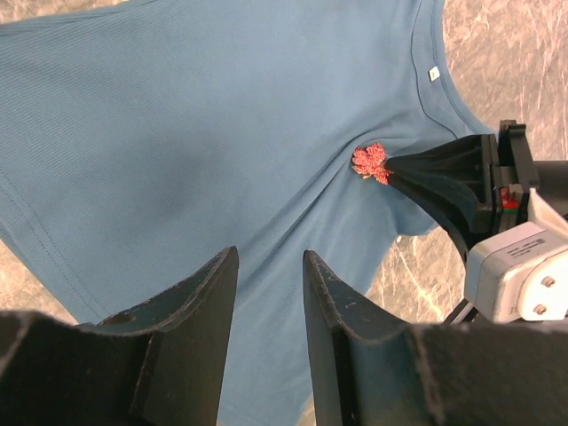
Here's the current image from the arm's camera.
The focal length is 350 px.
Where should a robot be, left or right of the garment at pixel (176, 130), to pull it away from the side edge of the picture it's nearest?
Answer:
right
Viewing the camera frame through a mirror by mistake, on which side of the gripper would the tiny reddish-gold brooch at pixel (369, 159) seem to be, left or right?
Answer:
left
If you cut the picture in two and binned the half without the part of the garment at pixel (176, 130), which half, right or left, did you bin?
Answer:
right
